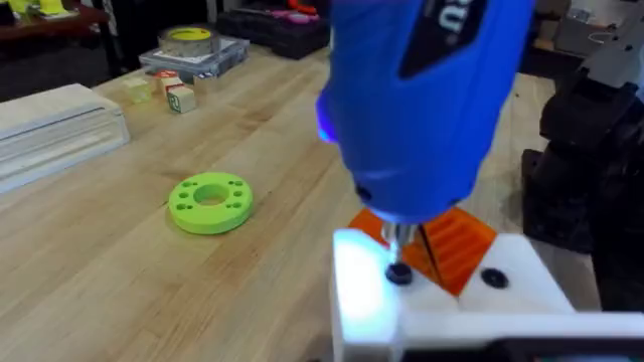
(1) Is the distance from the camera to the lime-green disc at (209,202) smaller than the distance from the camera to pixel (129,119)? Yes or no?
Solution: Yes.
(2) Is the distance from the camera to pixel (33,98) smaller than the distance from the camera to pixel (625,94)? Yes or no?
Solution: No.
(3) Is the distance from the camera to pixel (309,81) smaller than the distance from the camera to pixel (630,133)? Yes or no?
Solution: No.
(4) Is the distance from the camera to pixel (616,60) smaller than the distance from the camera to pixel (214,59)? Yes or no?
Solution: Yes.
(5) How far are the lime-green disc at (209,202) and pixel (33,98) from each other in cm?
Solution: My estimate is 29.0 centimeters.
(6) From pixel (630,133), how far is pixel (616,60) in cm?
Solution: About 7.3 centimeters, straight-line.
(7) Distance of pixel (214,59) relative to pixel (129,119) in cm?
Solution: Just about 21.2 centimeters.
